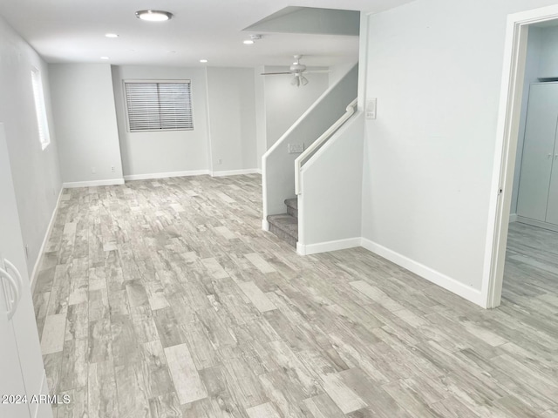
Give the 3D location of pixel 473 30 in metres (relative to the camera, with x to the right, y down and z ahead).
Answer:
(1.41, -1.29, 2.95)

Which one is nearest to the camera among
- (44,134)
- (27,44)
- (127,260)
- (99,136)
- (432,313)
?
(432,313)

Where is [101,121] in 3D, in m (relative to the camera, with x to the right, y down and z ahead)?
(-3.57, -1.77, 8.19)

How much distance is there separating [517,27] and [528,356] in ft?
6.86

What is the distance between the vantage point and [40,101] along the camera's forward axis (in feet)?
21.5

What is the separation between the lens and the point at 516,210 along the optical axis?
17.9 feet

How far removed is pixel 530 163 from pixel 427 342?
3.68m

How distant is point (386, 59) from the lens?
12.7 ft

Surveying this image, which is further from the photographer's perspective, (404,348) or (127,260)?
(127,260)

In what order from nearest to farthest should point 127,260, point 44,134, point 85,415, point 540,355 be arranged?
point 85,415 → point 540,355 → point 127,260 → point 44,134

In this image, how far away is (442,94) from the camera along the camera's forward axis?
129 inches

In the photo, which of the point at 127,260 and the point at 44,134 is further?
the point at 44,134

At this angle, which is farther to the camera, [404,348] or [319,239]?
[319,239]

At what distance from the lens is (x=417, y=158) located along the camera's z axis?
364 cm

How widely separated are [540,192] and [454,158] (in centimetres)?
269

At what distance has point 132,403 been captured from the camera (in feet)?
7.02

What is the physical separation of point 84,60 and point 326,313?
6794mm

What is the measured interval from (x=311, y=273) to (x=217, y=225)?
79.8 inches

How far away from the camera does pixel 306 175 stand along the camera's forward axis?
416 centimetres

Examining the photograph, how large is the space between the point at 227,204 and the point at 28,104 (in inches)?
121

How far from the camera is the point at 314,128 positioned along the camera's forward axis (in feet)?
17.5

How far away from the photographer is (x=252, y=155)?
9.64m

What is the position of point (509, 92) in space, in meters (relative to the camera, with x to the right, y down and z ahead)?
(1.56, -0.79, 2.75)
